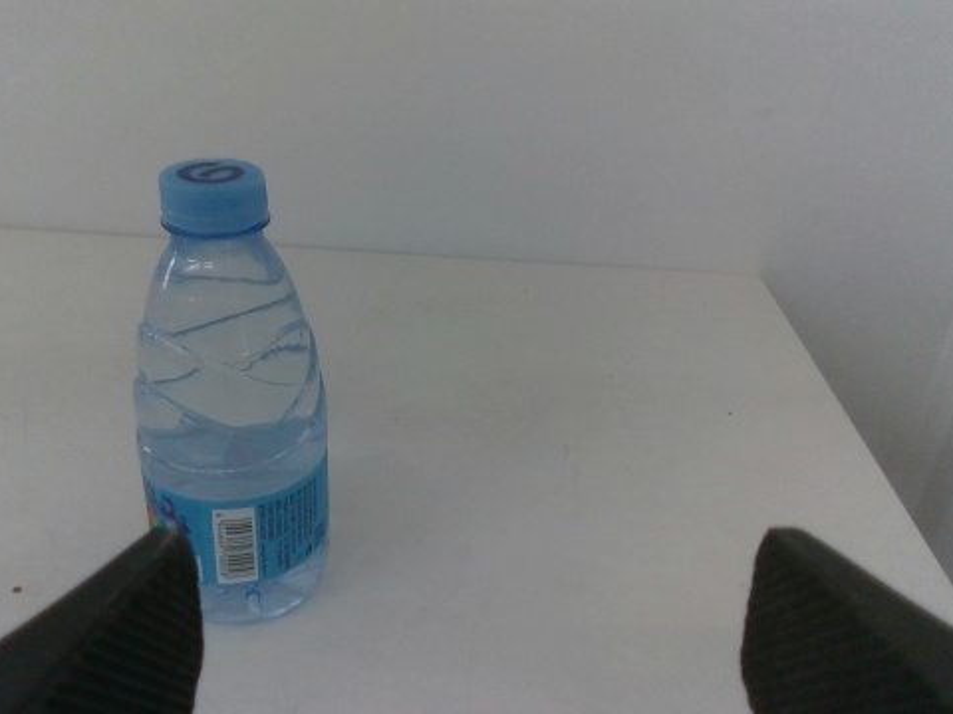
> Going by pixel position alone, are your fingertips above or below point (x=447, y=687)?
above
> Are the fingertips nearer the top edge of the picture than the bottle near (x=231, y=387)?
no
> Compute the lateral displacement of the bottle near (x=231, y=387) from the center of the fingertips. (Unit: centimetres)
7.0 cm left
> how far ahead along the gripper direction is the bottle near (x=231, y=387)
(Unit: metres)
about 0.166 m
